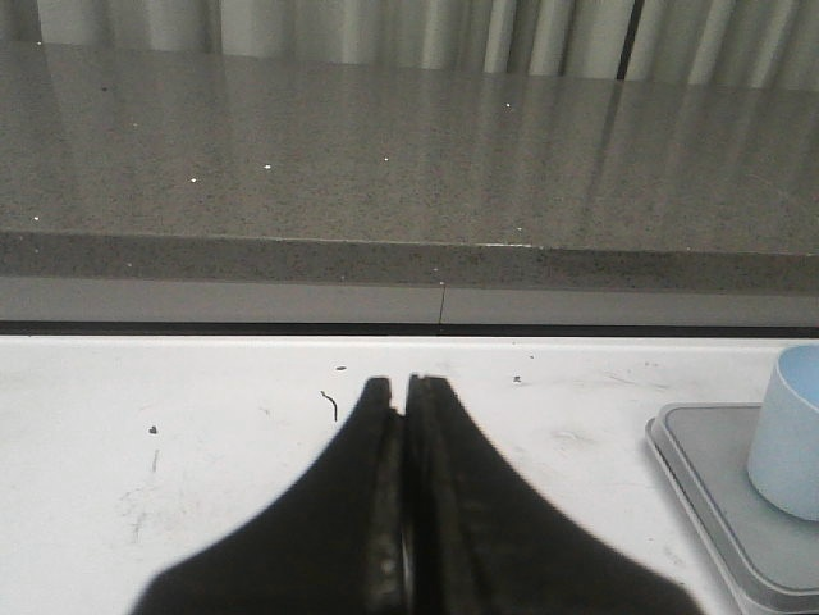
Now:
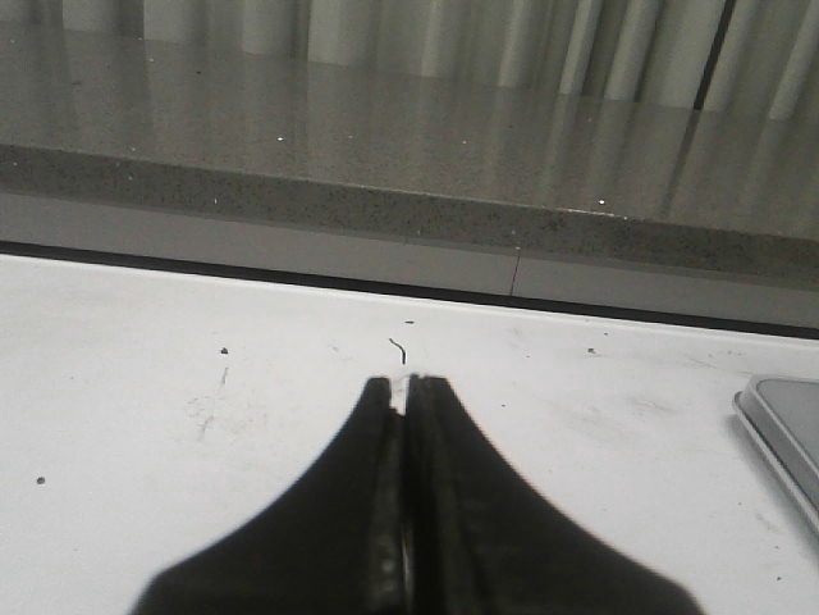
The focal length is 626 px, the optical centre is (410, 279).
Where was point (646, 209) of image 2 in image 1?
[562, 232]
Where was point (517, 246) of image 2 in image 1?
[440, 281]
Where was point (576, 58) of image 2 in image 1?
[498, 35]
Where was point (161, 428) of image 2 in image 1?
[94, 535]
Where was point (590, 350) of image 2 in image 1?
[516, 379]
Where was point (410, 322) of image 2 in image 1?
[340, 368]
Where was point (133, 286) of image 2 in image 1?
[54, 359]
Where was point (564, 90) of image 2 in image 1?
[490, 68]
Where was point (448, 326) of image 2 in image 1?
[379, 367]
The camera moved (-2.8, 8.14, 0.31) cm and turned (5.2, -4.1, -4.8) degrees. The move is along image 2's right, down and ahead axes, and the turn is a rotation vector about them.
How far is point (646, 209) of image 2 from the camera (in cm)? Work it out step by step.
In image 1: (562, 232)
Lens distortion: small
With the camera's turn undone = (562, 232) rotated by (-5.2, 4.1, 4.8) degrees = (611, 303)
Shift in y = 303 - 209 = 94 px
Pixels from centre = 303 - 279 = 24 px
Depth = (focal length * move down - pixels from centre * move ahead) / shift = (626 * 8.14 - 24 * 0.31) / 94 = (5095.64 - 7.44) / 94 = 5088.2 / 94 = 54.1 cm
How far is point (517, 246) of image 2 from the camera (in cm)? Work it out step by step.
In image 1: (440, 281)
Lens distortion: small
With the camera's turn undone = (440, 281) rotated by (-5.2, 4.1, 4.8) degrees = (483, 343)
Shift in y = 343 - 246 = 97 px
Pixels from centre = 343 - 279 = 64 px
Depth = (focal length * move down - pixels from centre * move ahead) / shift = (626 * 8.14 - 64 * 0.31) / 97 = (5095.64 - 19.84) / 97 = 5075.8 / 97 = 52.3 cm
